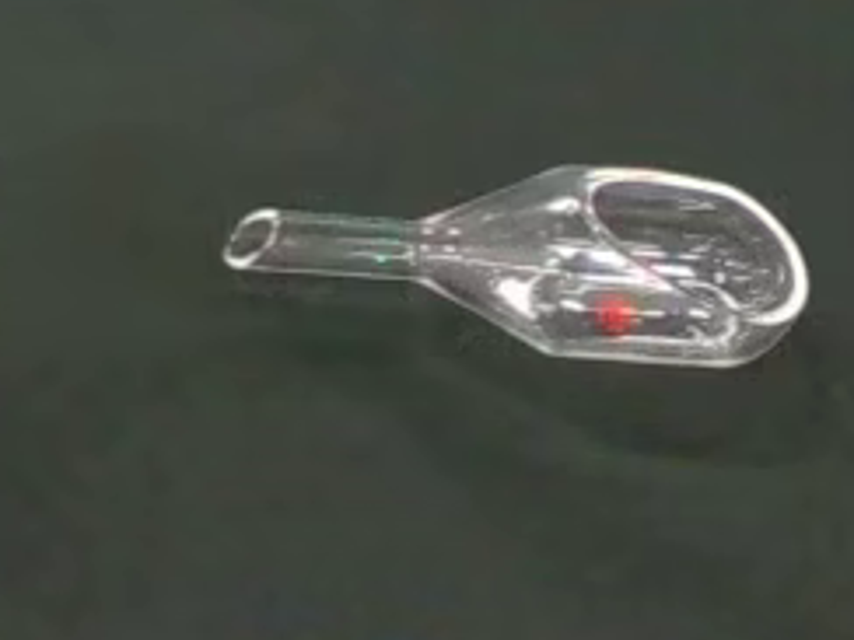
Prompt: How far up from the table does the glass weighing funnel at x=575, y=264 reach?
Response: approx. 2.3 cm

